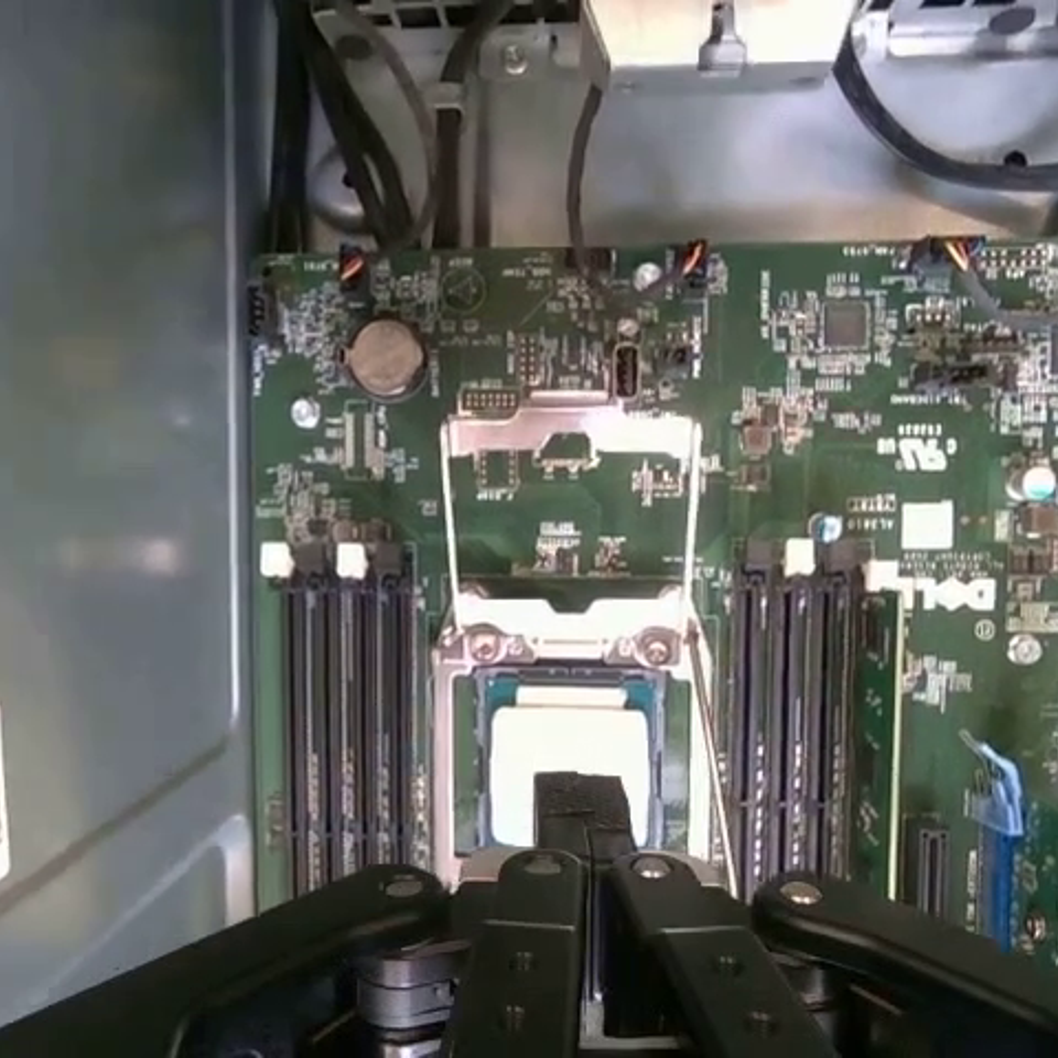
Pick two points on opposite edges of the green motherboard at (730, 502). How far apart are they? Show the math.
Real size ≈ 17.0 cm
Edge pixels: (730, 247), (730, 880)
Apparent size = 880 - 247 = 633 px
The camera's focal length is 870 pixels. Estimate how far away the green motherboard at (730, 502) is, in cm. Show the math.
Depth = focal length × real size / apparent size = 870 × 17.0 / 633 = 23.4 cm
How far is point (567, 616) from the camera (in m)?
0.230
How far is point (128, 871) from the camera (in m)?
0.186
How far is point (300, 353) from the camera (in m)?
0.242
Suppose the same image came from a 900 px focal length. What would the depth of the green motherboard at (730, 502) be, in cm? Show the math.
Depth = focal length × real size / apparent size = 900 × 17.0 / 633 = 24.2 cm
